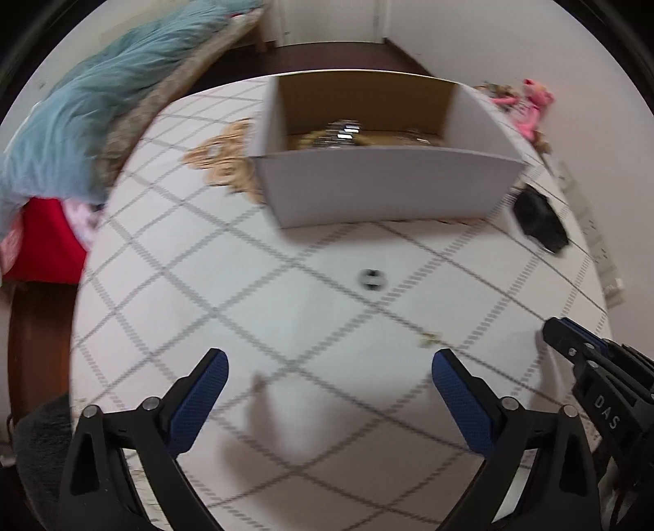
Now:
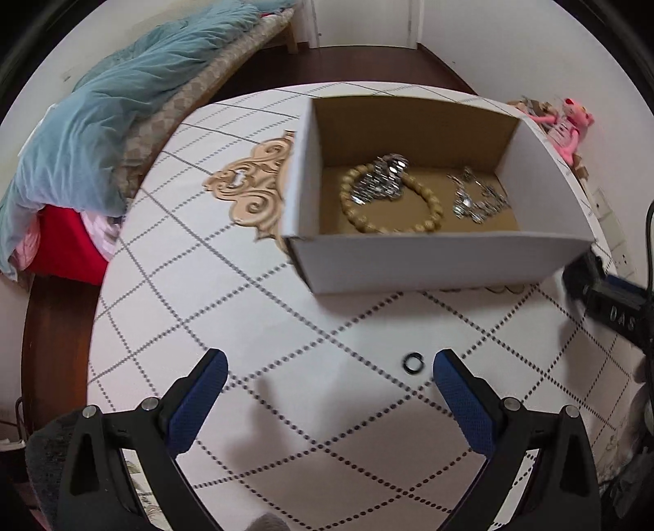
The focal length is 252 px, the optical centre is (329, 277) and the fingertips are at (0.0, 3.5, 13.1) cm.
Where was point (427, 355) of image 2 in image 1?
[384, 272]
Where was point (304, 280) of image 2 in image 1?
[272, 212]
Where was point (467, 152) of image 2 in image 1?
[413, 117]
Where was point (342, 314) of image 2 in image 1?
[306, 242]
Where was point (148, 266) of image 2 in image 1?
[132, 230]
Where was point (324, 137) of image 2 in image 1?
[288, 107]
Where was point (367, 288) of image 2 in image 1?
[327, 218]
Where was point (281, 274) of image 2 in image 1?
[252, 218]
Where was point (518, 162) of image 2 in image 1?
[457, 119]
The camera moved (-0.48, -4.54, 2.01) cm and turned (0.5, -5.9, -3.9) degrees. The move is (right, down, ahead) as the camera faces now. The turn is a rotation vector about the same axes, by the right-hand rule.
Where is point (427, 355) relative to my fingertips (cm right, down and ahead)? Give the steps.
Match in image 1: (384, 272)
Lens distortion: too large to triangulate
Depth by eye ≈ 14.1 cm
Right of the camera ≈ 6.0 cm
Down from the camera ≈ 4.8 cm
From the fingertips = (right, down, depth) - fingertips = (6.0, 4.8, 14.1) - (0.0, 3.5, 13.1) = (6.0, 1.3, 1.0) cm
Would closing now pinch that exact spot? no
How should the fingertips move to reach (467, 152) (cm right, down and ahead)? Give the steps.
Match in image 1: (413, 117)
Lens distortion: too large to triangulate
Depth by eye ≈ 17.5 cm
Right of the camera ≈ 12.1 cm
Down from the camera ≈ -10.9 cm
From the fingertips = (right, down, depth) - fingertips = (12.1, -10.9, 17.5) - (0.0, 3.5, 13.1) = (12.1, -14.4, 4.4) cm
Would closing now pinch that exact spot? no
